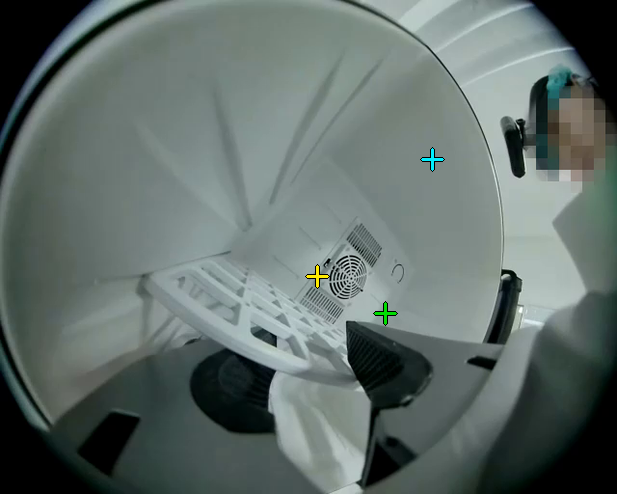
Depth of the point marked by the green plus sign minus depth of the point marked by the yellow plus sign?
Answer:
7.1 centimetres.
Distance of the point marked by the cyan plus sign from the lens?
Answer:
12.2 centimetres.
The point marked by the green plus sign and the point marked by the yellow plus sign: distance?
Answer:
20.5 centimetres.
